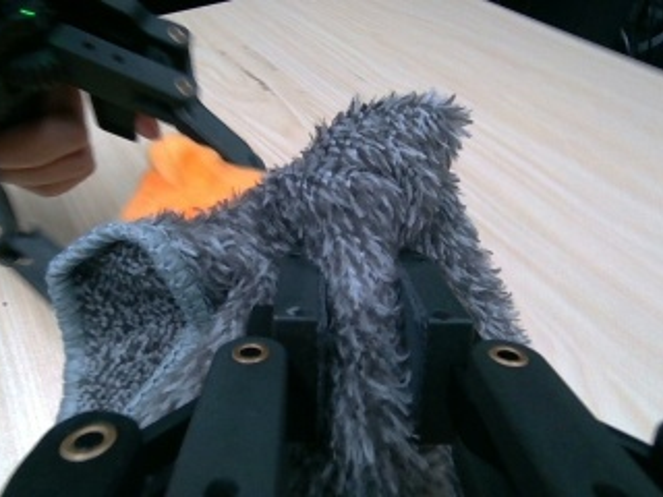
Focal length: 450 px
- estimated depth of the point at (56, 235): 10.1 inches
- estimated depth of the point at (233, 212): 3.9 inches
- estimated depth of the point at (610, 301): 10.0 inches
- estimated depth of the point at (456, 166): 12.8 inches
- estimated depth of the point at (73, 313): 4.1 inches
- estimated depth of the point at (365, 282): 3.3 inches
